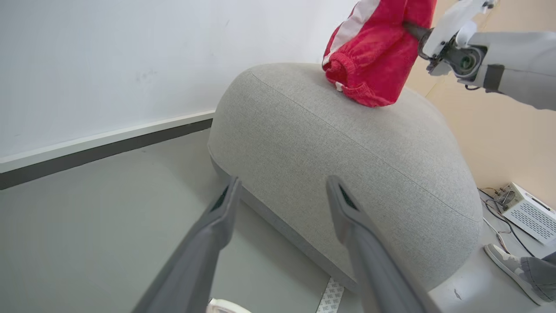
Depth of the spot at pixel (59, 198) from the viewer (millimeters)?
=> 405 millimeters
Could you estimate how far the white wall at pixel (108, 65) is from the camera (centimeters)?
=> 41 centimeters
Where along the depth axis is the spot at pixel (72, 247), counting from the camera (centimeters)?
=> 36 centimeters
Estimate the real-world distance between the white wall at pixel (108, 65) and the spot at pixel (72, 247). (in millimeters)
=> 348 millimeters
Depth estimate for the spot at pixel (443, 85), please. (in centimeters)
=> 132 centimeters
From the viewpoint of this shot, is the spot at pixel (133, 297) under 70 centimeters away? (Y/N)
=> Y
